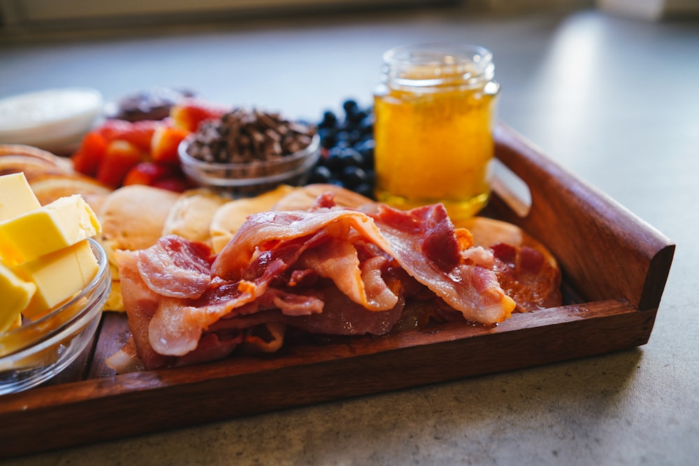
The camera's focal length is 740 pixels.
Question: How much distance separates the camera from the point at x=628, y=249? [cm]
Answer: 36.0 centimetres

Question: How much more depth does the glass mason jar at x=435, y=127 have than the pile of bacon at x=315, y=282? [cm]
Answer: 8.8 centimetres

Question: For the point at x=395, y=261 and the clear glass bowl of chocolate chip at x=249, y=153, which is farther from the camera?
Answer: The clear glass bowl of chocolate chip at x=249, y=153

Question: Estimate how far from the lens the glass bowl at x=249, y=170 is. [cm]
Answer: 48.0 centimetres

Question: ok so the point at x=307, y=145 and the point at x=577, y=381, which one is further away from the camera in this shot
Answer: The point at x=307, y=145

Question: For the log: distance between the pile of bacon at x=315, y=282 and the clear glass bowl of chocolate chip at x=249, y=153? [cm]
Answer: 16.0 centimetres

